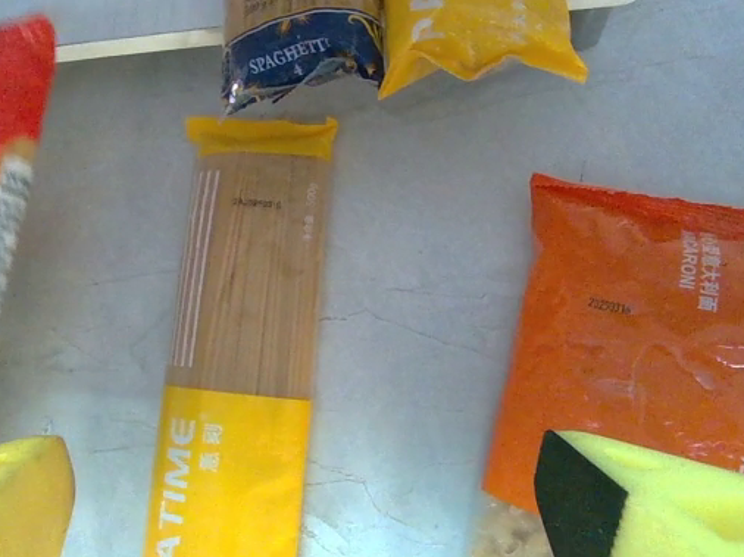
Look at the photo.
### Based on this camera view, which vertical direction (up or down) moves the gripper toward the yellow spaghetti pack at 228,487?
Down.

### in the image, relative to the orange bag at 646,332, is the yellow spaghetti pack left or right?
Left.

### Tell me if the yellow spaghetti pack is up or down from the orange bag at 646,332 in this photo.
Down.

